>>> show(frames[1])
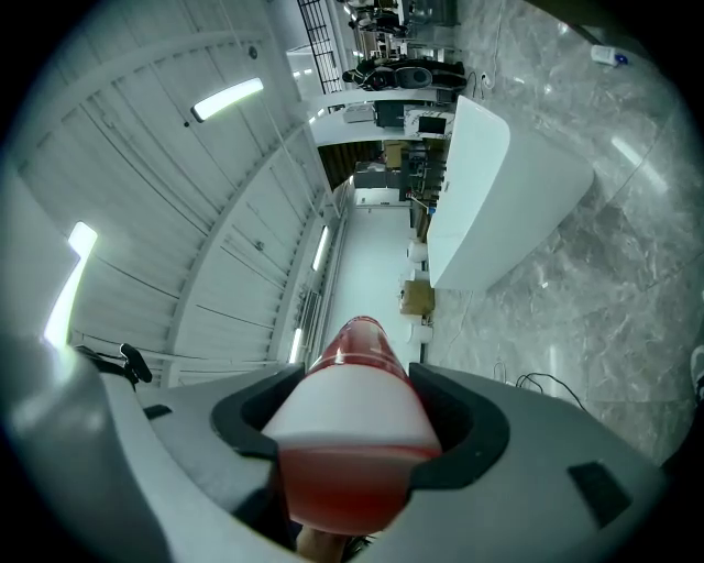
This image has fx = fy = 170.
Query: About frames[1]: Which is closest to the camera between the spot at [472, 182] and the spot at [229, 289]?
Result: the spot at [472, 182]
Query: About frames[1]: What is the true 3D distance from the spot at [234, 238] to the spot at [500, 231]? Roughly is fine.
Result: roughly 2.6 m
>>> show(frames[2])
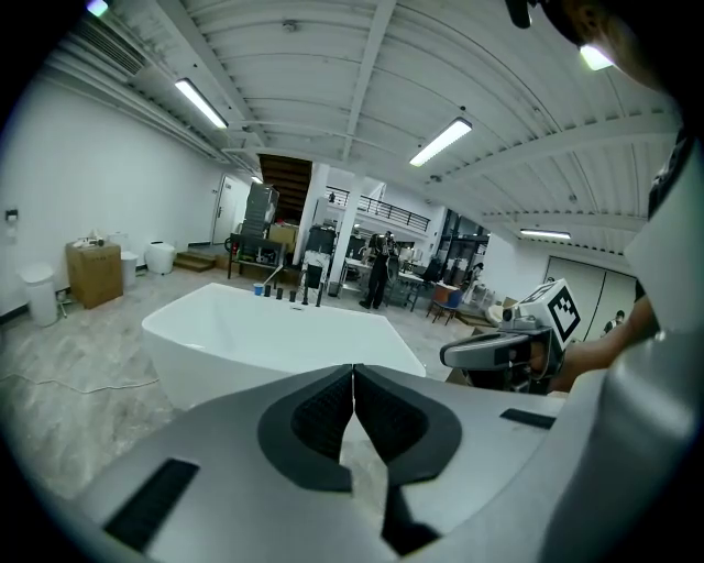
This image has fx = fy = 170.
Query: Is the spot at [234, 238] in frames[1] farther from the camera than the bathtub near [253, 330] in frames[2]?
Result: yes
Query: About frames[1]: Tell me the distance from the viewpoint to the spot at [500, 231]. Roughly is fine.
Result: roughly 0.7 m
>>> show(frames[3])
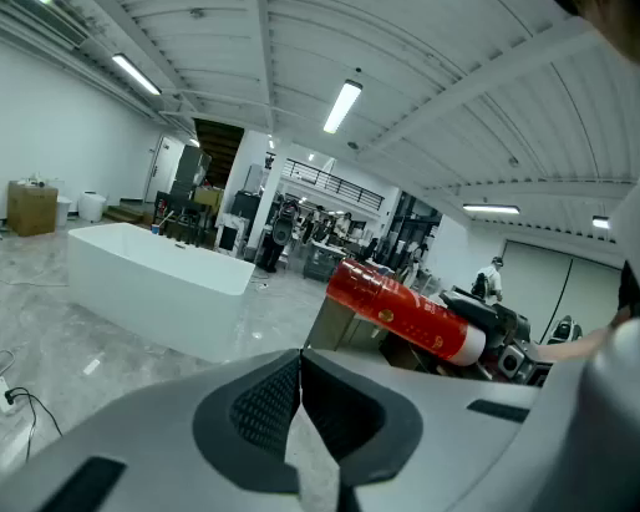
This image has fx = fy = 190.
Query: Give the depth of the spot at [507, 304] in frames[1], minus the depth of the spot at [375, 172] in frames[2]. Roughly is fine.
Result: -2.0 m
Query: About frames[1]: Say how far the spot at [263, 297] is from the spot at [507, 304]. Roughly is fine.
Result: roughly 3.0 m
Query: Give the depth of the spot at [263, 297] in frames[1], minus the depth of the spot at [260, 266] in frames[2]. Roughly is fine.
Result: -0.7 m
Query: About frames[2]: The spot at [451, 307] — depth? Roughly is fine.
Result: roughly 3.2 m
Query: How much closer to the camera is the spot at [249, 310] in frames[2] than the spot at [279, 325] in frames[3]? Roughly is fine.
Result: 0.8 m
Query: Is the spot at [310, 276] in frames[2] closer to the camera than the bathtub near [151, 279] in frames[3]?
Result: no
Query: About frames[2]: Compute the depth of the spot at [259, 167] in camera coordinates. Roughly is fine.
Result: roughly 3.8 m
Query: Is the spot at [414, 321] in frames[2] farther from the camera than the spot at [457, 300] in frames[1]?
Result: yes
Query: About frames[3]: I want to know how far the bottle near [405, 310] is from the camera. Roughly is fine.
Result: roughly 0.2 m
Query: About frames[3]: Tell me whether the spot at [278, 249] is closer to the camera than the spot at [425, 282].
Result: yes
